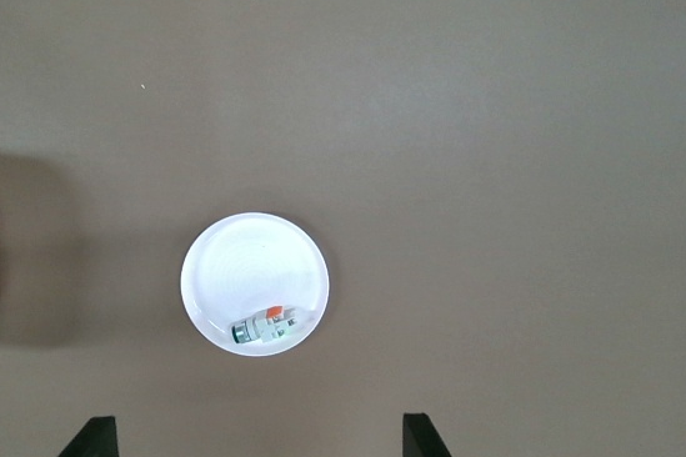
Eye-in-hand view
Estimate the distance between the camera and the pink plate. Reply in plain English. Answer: Approximately 61.2 centimetres.
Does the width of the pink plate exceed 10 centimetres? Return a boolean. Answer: True
